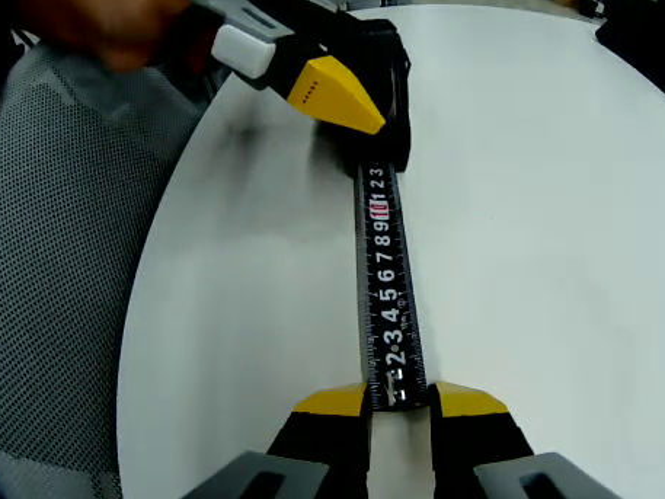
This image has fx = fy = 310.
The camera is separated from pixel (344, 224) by 0.173 m.
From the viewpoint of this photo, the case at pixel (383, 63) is 0.139 m away.
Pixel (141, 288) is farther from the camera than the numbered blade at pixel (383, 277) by 0.049 m.
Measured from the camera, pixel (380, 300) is 0.131 m away.
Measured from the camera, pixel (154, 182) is 0.249 m away.
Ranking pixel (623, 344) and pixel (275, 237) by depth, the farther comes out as pixel (275, 237).
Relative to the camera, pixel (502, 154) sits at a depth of 0.175 m.
